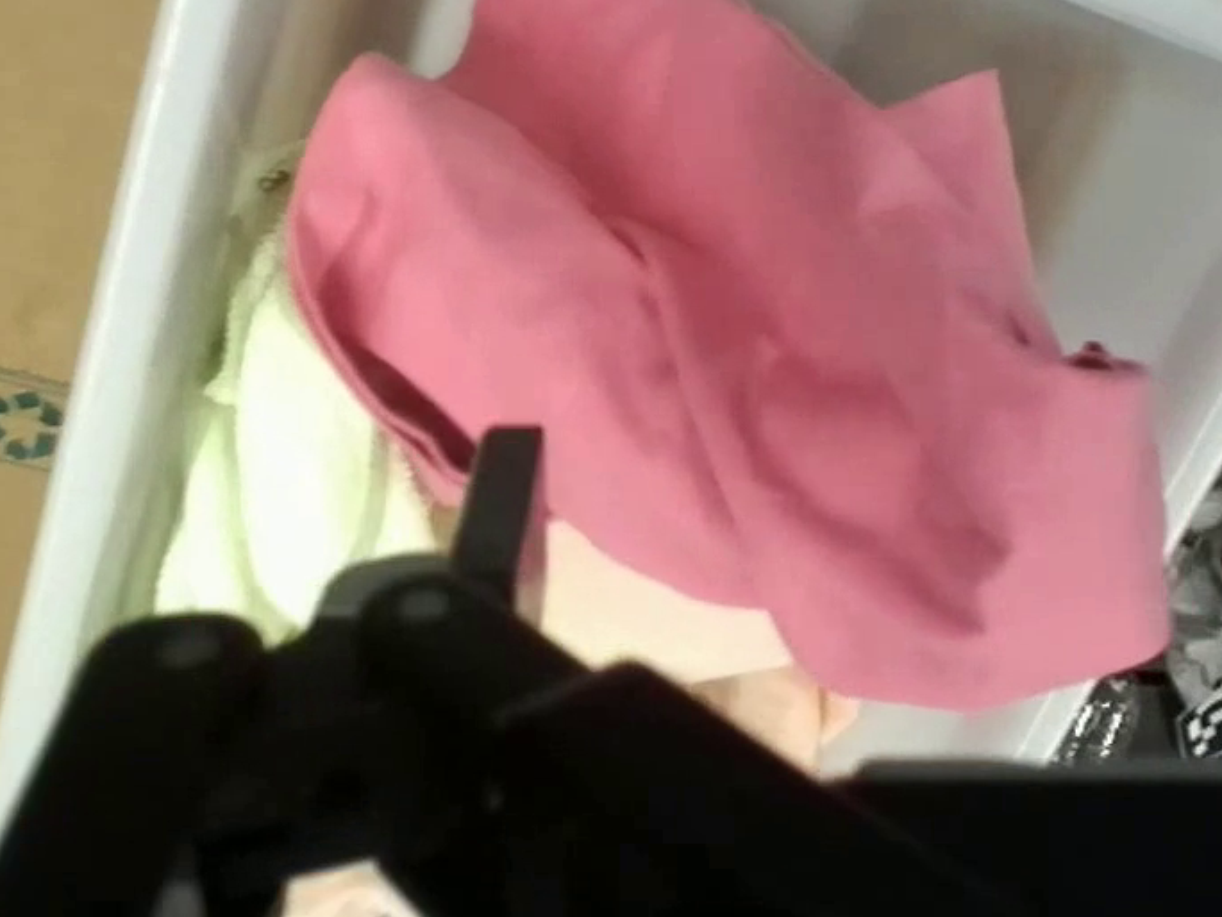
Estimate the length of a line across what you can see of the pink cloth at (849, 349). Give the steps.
Actual size ~ 19.1 cm
Endpoints: (332, 91), (1160, 505)
Size in pixels = sqrt((1160 - 332)**2 + (505 - 91)**2) = 926 px
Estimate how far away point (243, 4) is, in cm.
26.1
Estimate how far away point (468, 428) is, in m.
0.302
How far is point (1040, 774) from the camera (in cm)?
9.7
